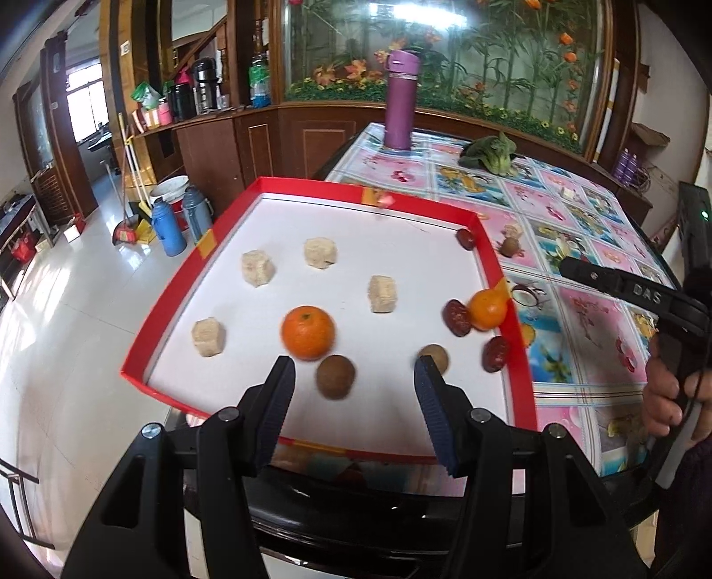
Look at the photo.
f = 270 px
In a left-right mirrored copy of the photo, which side of the round brown fruit at x=495, y=352 is the brown ball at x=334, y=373 on, left or right?
Answer: right
Would the round brown fruit at x=495, y=352 need a longer hook than the purple flask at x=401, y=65 to pull it in to the camera?
Answer: no
If the round brown fruit at x=495, y=352 and the brown ball swapped places, would the round brown fruit at x=495, y=352 end up farther right in the picture?
Answer: no
